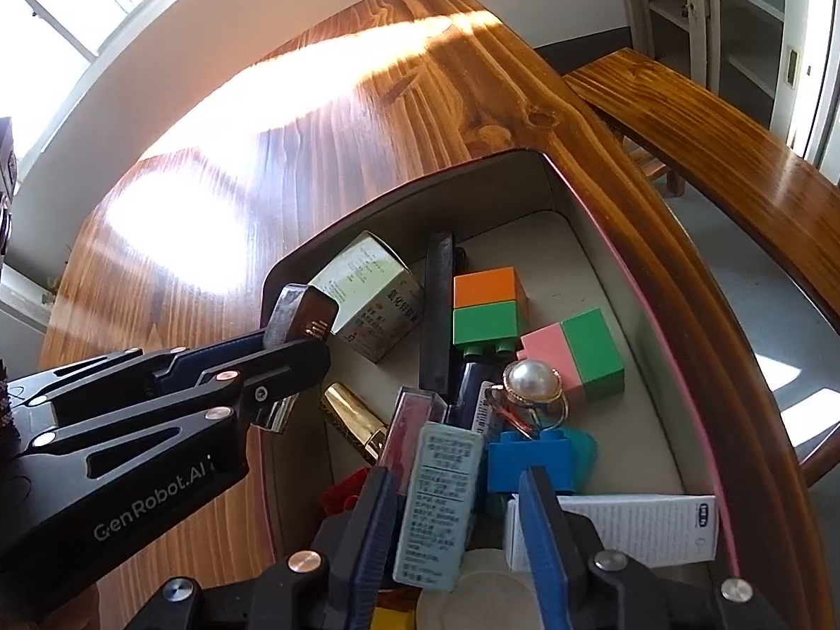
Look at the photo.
[INFO] closest between the pale blue printed box and the white carton: The white carton
[INFO] sensor-to-gold tube distance: 0.22m
[INFO] estimated depth of the white round dish: 0.16m
